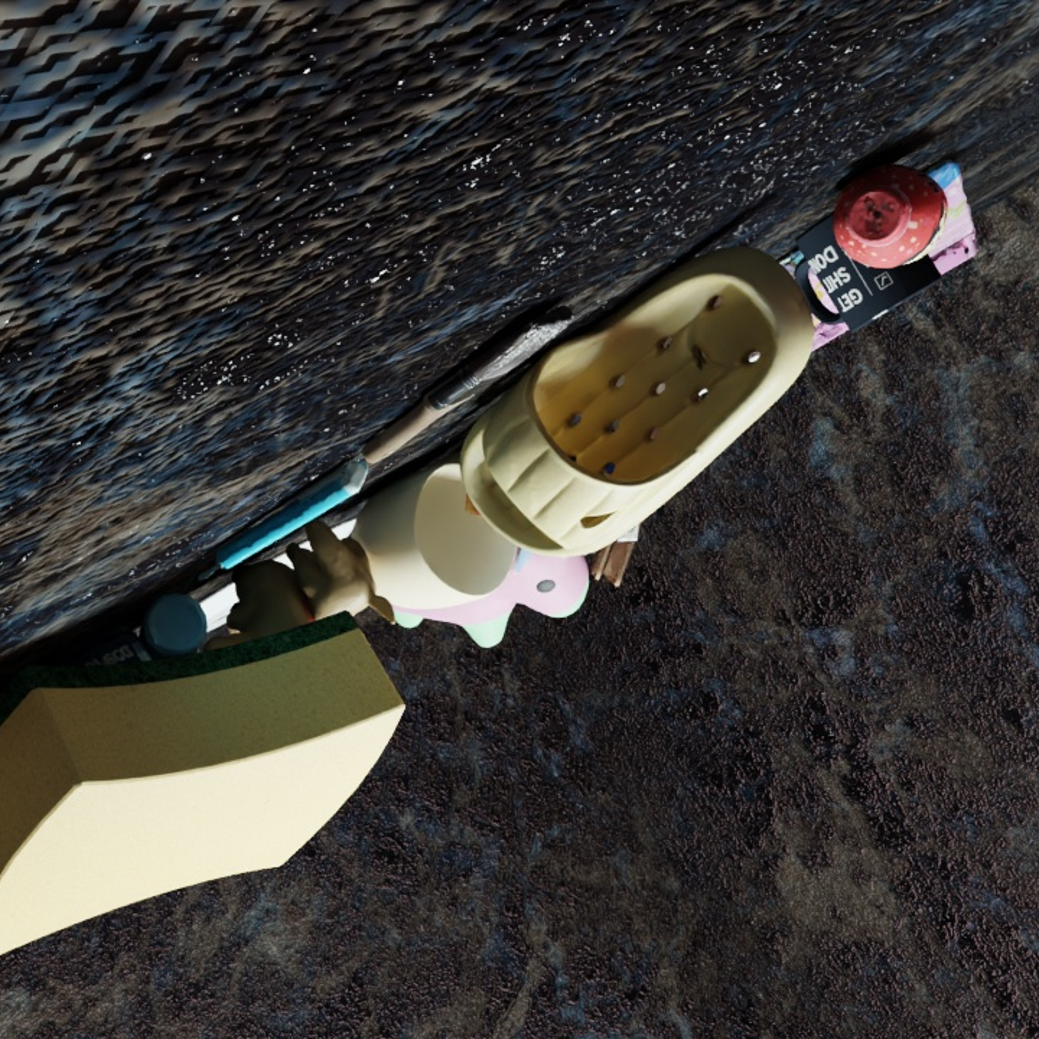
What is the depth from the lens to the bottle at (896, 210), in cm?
78.4
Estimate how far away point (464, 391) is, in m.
0.627
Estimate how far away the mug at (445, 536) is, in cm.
95.7
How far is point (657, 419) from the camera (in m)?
0.703
